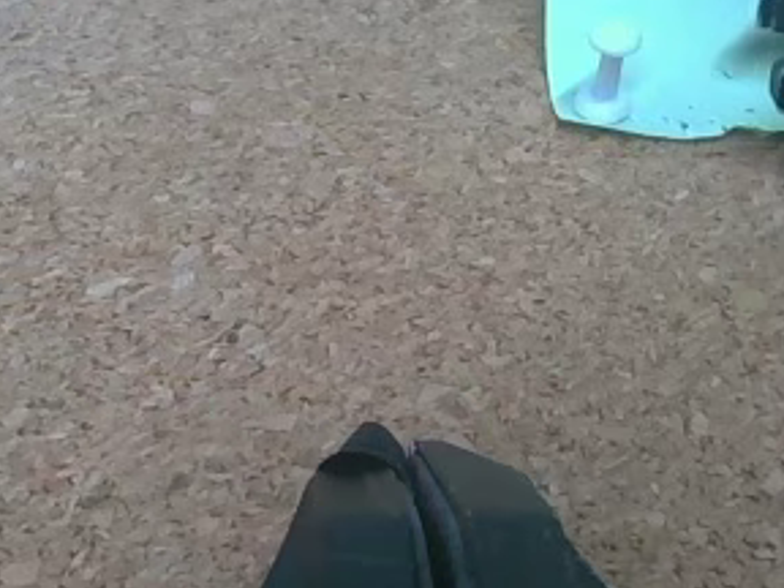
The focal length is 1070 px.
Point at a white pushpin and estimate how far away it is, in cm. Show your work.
Location: (600, 102)
Opposite edges: (599, 123), (616, 21)
Size in pixels = √((616 − 599)² + (123 − 21)²) = 103 px
Actual size ≈ 1.3 cm
Distance from the camera = focal length × actual size / size in pixels = 1070 × 1.3 / 103 = 13.5 cm
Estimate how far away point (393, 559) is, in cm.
7.5
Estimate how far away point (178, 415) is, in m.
0.11
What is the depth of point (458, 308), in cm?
12.1
